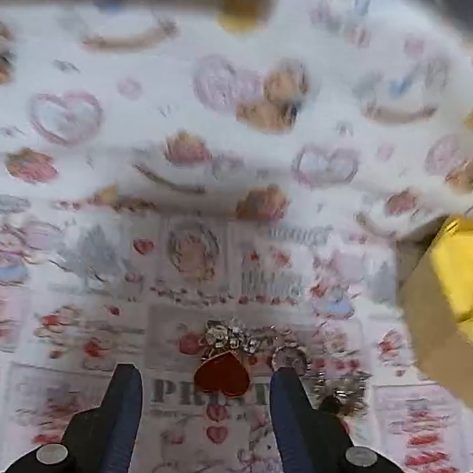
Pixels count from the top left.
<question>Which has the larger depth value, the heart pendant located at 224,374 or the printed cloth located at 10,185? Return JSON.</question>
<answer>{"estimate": "printed cloth"}</answer>
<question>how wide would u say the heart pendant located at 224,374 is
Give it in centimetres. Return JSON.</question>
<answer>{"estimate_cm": 2.4}</answer>
